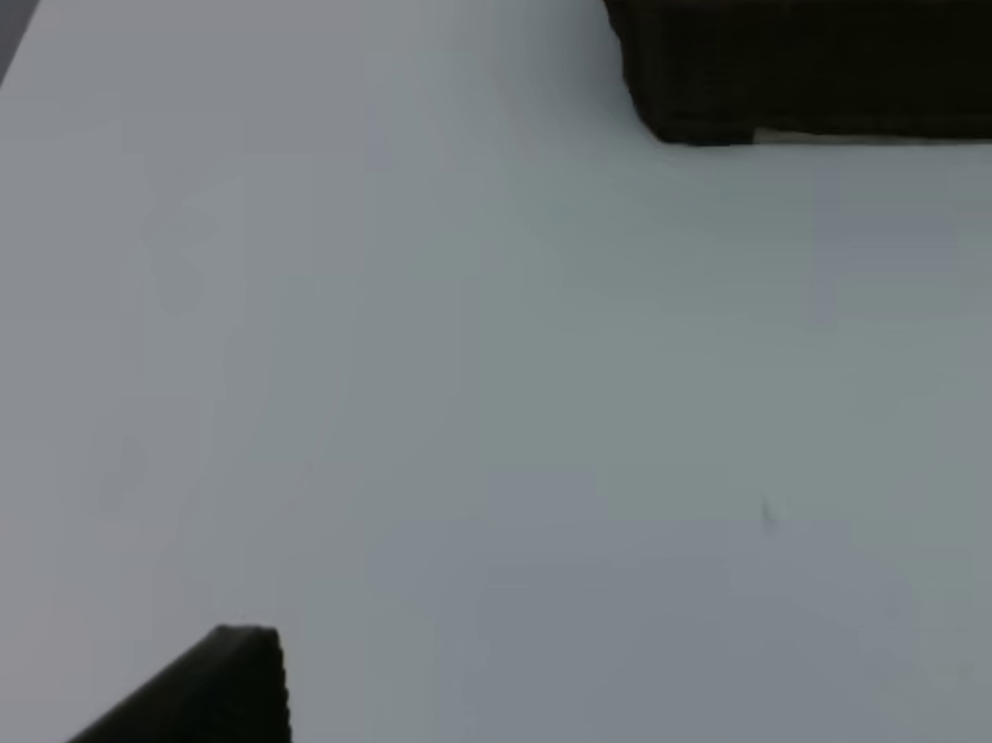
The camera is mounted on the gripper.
Query: Is the brown basket @ (894,71) less than 900mm from the gripper's fingertips? Answer in JSON.
Result: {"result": true}
